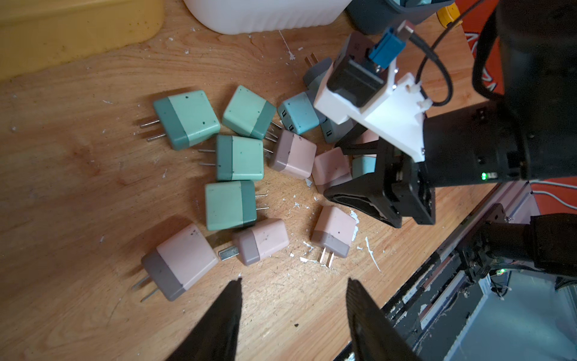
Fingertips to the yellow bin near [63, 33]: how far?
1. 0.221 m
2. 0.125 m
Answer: 1. 0.221 m
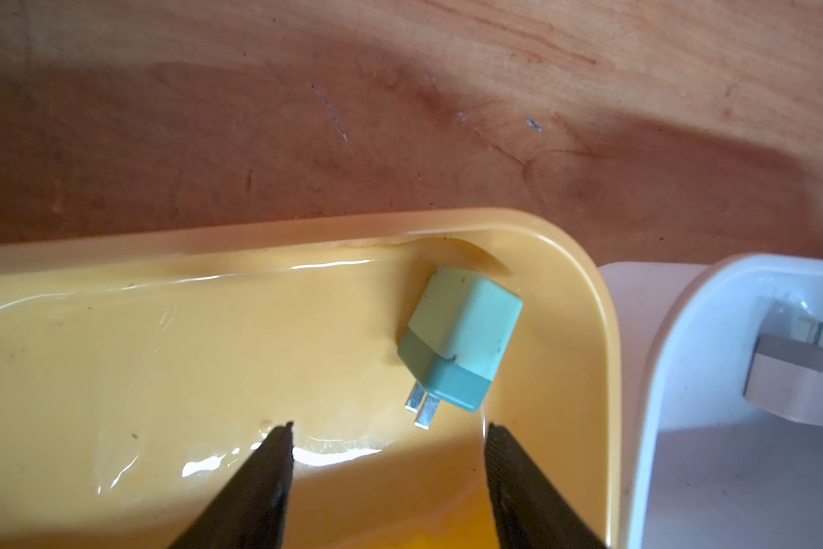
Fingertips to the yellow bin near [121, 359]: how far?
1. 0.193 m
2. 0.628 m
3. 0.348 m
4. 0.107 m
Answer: 4. 0.107 m
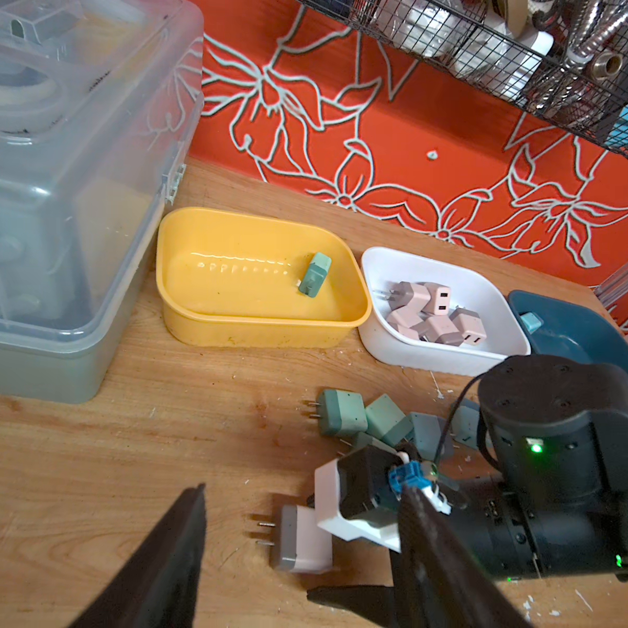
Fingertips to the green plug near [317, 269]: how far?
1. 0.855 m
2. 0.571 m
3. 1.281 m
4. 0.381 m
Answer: 4. 0.381 m
